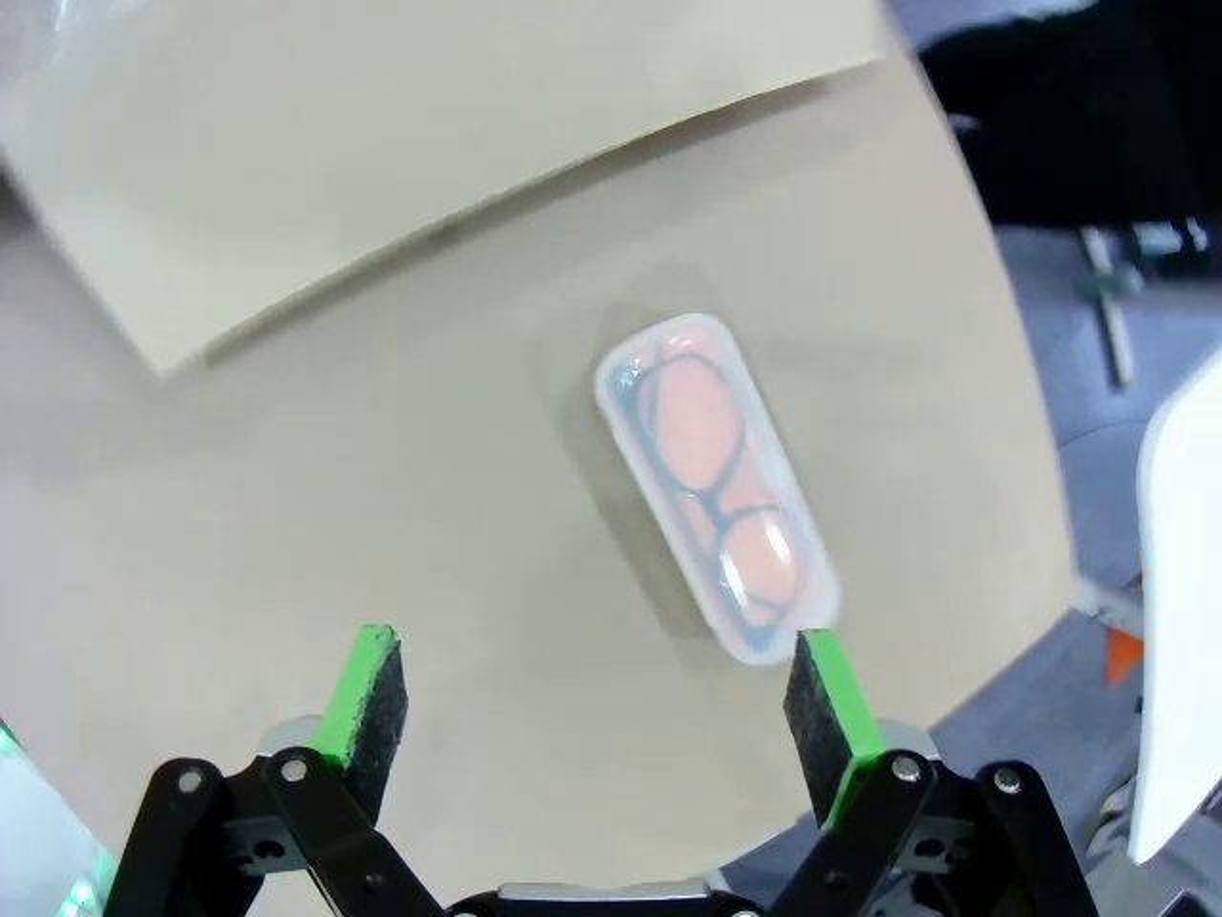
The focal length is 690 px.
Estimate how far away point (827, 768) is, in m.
0.11
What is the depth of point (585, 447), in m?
0.29
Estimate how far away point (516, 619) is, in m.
0.30
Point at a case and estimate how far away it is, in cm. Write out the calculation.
Location: (716, 486)
Edges: (658, 523), (789, 460)
Apparent span = √((789 − 658)² + (523 − 460)²) = 145 px
Real span ≈ 6.7 cm
Distance from the camera = focal length × real span ÷ apparent span = 690 × 6.7 ÷ 145 = 31.9 cm
